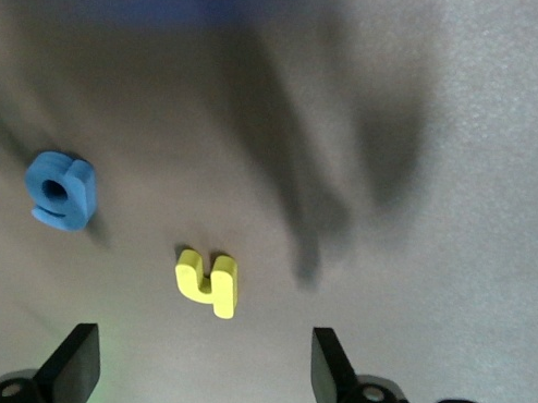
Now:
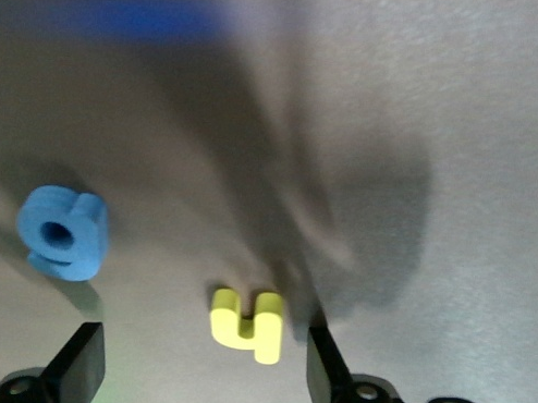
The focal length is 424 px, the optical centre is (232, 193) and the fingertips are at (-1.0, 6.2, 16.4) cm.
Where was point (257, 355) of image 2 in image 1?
[216, 309]
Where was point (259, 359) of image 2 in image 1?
[218, 313]
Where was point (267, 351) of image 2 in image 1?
[223, 306]
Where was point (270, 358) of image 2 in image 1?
[226, 313]
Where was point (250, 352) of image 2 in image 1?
[210, 305]
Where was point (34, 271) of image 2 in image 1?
[37, 219]
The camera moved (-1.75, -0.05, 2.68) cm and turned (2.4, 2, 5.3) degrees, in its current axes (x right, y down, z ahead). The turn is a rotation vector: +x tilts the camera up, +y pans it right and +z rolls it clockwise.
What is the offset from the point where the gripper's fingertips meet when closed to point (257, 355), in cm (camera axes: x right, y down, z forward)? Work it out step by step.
Same point in image 1: (216, 309)
Lens distortion: small
With the camera's turn undone = (216, 309) rotated by (-2.4, -2, -5.3) degrees = (213, 330)
Parallax in x = 213 - 257 = -44 px
Pixels from centre = 213 - 232 = -19 px
Depth = (focal length * move right - pixels from centre * move ahead) / parallax = (424 * (-1.75) - (-19) * 2.68) / (-44) = (-742 - (-50.92)) / (-44) = -691.08 / (-44) = 15.7 cm
Right of the camera = (x - centre x) * depth / focal length = (257 - 232) * 15.7 / 424 = 0.9 cm
Down from the camera = (y - centre y) * depth / focal length = (355 - 193) * 15.7 / 424 = 6.0 cm
From the fingertips = (right, down, depth) - fingertips = (0.9, 6.0, 15.7) - (-1.0, 6.2, 16.4) = (1.9, -0.2, -0.7) cm
Between the fingers? yes
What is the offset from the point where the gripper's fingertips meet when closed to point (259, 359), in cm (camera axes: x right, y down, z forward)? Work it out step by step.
Same point in image 1: (218, 313)
Lens distortion: small
With the camera's turn undone = (218, 313) rotated by (-2.4, -2, -5.3) degrees = (215, 334)
Parallax in x = 215 - 259 = -44 px
Pixels from centre = 215 - 232 = -17 px
Depth = (focal length * move right - pixels from centre * move ahead) / parallax = (424 * (-1.75) - (-17) * 2.68) / (-44) = (-742 - (-45.56)) / (-44) = -696.44 / (-44) = 15.8 cm
Right of the camera = (x - centre x) * depth / focal length = (259 - 232) * 15.8 / 424 = 1.0 cm
Down from the camera = (y - centre y) * depth / focal length = (359 - 193) * 15.8 / 424 = 6.2 cm
From the fingertips = (right, down, depth) - fingertips = (1.0, 6.2, 15.8) - (-1.0, 6.2, 16.4) = (2.0, 0.0, -0.6) cm
Between the fingers? maybe
